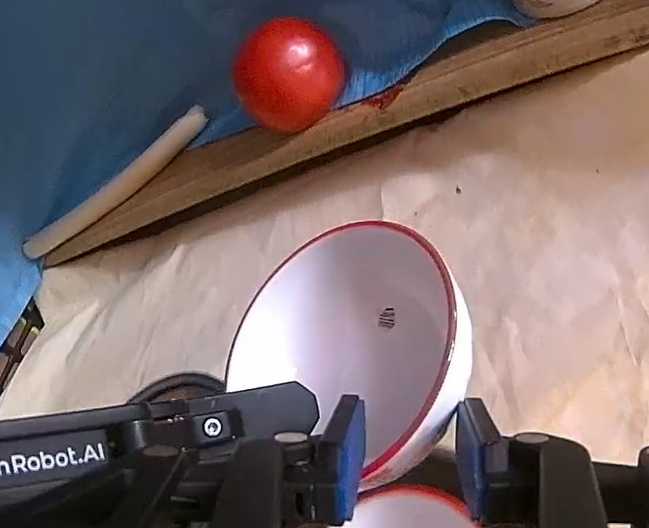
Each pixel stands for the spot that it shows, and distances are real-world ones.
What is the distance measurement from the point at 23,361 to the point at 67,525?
21.95 inches

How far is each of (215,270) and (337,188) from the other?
0.394ft

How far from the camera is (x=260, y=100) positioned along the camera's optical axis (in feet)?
1.18

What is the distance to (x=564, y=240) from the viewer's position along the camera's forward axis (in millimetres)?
290

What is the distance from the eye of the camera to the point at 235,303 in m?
0.43

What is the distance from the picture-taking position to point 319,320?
19.6 centimetres

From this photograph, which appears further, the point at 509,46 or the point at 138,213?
the point at 138,213

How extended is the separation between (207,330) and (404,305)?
27.5 cm

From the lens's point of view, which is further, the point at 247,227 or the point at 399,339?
the point at 247,227

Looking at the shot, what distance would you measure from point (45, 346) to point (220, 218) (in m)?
0.24

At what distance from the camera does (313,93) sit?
357 mm

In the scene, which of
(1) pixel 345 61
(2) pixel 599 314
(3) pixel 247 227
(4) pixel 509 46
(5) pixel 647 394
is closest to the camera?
(5) pixel 647 394

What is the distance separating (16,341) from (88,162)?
0.714 ft

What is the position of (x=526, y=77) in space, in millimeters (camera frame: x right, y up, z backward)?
(107, 101, -301)

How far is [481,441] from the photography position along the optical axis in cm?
10.6

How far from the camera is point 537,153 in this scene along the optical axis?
0.33m

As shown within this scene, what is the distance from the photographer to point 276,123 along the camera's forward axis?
374 millimetres

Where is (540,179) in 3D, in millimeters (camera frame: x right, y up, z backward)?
(123, 49, -327)

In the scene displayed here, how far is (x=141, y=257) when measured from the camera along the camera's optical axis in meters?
0.55

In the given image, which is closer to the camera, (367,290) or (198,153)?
(367,290)

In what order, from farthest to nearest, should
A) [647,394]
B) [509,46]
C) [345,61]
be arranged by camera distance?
[345,61] > [509,46] > [647,394]

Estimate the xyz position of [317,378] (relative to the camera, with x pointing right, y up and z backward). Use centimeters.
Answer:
(-0.3, -3.7, -19.2)
